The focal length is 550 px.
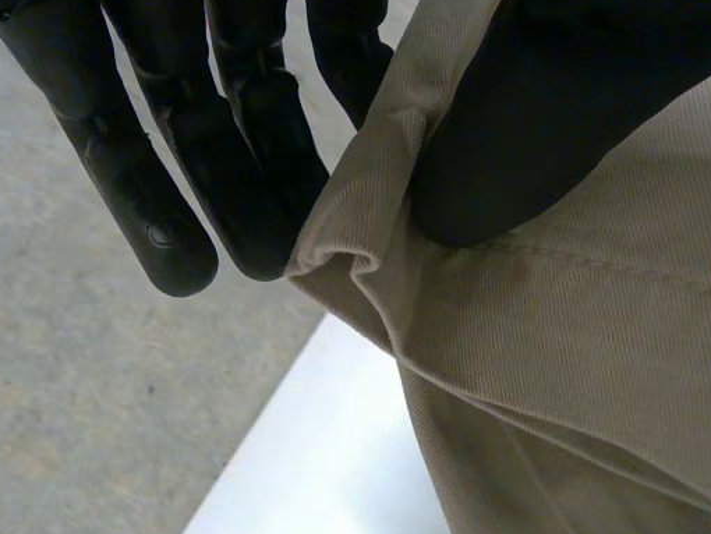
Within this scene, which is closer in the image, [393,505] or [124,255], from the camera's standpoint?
[393,505]

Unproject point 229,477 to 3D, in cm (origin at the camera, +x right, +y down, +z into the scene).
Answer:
(-11.3, 18.9, 47.8)

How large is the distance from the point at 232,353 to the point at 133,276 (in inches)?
4.64

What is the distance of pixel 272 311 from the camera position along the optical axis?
547 mm

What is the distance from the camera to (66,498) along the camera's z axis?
1.481 feet

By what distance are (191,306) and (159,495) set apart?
17.7 centimetres

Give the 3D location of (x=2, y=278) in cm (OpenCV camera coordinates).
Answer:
(-30.3, 0.9, 45.0)

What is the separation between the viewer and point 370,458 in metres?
0.310

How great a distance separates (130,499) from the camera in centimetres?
47.2

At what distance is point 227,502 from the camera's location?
0.442m

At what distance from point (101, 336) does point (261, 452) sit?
7.01 inches

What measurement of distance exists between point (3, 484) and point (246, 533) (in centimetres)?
22.6

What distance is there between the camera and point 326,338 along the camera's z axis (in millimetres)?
514

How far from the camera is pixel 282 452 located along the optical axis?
16.46 inches

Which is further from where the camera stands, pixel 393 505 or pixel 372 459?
pixel 372 459

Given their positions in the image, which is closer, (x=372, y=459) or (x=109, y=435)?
(x=372, y=459)

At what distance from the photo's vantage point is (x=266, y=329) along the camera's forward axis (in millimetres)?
542
